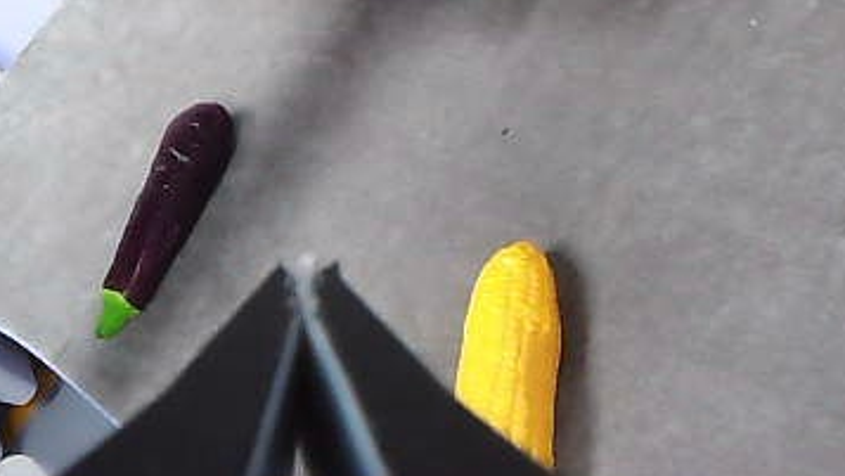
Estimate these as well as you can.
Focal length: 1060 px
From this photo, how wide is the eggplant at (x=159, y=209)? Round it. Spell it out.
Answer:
Four centimetres.
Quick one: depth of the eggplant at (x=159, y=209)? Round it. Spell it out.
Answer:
Sixty-eight centimetres.
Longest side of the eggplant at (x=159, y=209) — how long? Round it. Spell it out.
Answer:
Seventeen centimetres.
